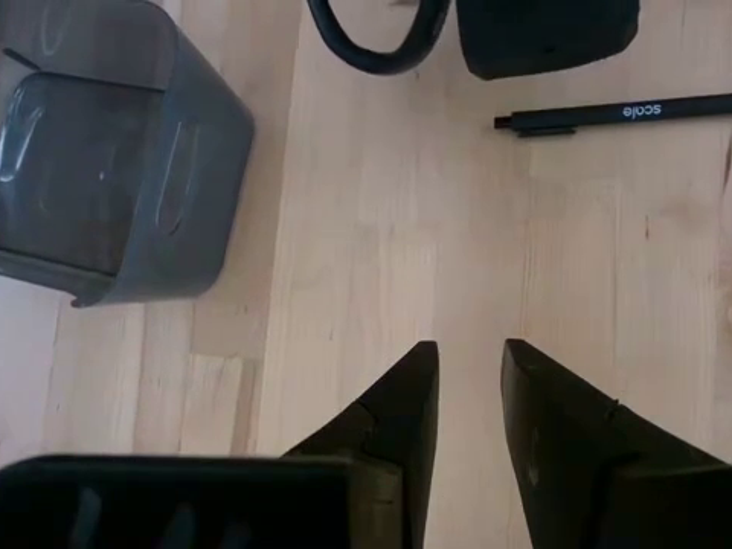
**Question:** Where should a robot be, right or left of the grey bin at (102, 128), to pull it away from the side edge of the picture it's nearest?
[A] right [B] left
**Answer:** A

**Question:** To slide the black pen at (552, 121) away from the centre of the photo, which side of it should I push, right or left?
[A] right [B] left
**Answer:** B

